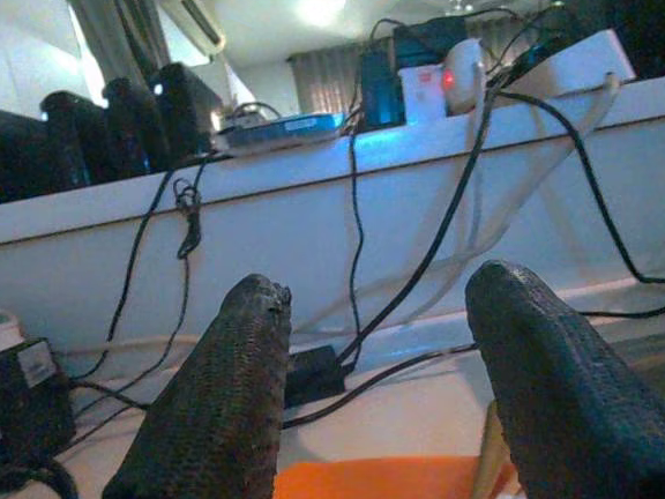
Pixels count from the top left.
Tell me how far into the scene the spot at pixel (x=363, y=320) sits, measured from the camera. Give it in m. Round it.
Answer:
0.47 metres.
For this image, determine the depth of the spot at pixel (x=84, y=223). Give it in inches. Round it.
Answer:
18 inches.
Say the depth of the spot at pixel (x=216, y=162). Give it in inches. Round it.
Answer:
18 inches.
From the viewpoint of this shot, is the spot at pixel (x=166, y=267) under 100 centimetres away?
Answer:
Yes.
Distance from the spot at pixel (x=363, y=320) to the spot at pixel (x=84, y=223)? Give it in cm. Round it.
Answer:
29 centimetres.
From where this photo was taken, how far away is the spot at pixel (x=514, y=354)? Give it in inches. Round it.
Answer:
3 inches.
